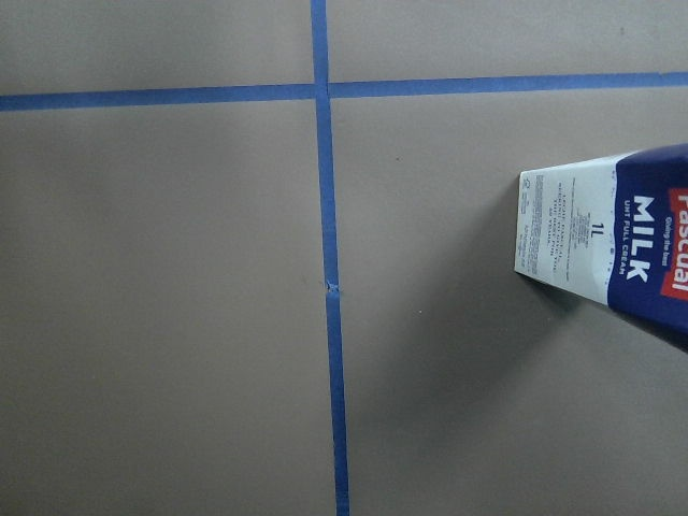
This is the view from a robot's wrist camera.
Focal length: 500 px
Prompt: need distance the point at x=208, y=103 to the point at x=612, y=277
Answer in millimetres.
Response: ~260 mm

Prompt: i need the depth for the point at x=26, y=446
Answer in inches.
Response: ~13.9 in

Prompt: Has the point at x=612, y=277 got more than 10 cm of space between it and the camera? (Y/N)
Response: Y

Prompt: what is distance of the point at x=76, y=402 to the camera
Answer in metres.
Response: ~0.351 m

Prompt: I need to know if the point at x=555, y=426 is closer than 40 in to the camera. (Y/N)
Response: Y

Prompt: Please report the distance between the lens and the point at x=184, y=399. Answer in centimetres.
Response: ~35.5 cm

